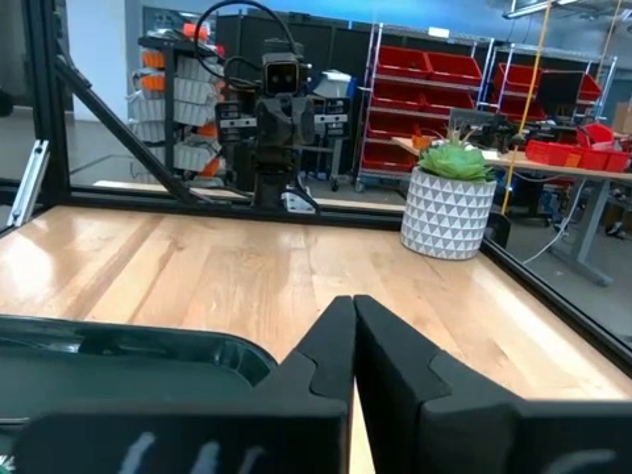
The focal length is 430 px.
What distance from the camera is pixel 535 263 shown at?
297.4 cm

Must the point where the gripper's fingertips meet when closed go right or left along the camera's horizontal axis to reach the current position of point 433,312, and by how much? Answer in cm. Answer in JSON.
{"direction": "right", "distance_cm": 12.6}

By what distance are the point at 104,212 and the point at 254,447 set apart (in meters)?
0.736

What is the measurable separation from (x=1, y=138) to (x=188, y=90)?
3.204m

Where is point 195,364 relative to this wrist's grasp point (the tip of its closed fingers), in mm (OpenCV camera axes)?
(-110, 88, 246)

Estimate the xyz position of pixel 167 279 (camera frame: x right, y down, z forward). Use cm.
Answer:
(-17.4, 5.0, 49.6)

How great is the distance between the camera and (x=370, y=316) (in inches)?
3.57

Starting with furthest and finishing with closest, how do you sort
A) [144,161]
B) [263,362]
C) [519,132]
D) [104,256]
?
[519,132], [144,161], [104,256], [263,362]

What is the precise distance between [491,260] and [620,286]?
2706 mm

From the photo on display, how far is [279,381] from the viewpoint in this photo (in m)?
0.063

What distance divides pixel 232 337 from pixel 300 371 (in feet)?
1.018

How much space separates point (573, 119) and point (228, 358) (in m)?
4.206

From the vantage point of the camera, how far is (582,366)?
0.418 meters

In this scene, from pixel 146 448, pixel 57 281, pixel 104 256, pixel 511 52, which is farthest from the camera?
pixel 511 52

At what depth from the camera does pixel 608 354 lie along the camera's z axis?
1.440 ft

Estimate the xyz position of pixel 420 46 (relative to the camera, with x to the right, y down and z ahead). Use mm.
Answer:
(937, -1705, 3822)

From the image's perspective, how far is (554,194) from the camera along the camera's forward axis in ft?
11.780

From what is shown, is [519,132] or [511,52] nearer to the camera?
[519,132]

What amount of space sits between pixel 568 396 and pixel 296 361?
39.1cm

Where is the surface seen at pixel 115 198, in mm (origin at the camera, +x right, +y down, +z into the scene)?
(-342, -66, 716)

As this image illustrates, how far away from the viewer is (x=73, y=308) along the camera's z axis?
1.358 ft

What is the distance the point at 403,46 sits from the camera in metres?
3.789

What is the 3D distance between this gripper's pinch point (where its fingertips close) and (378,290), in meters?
0.430

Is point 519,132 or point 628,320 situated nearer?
point 628,320

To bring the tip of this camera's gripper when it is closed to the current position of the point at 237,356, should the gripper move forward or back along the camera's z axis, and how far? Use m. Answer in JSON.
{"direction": "forward", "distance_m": 0.244}

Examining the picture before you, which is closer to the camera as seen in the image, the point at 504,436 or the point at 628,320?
the point at 504,436

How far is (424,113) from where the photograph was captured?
3.780 metres
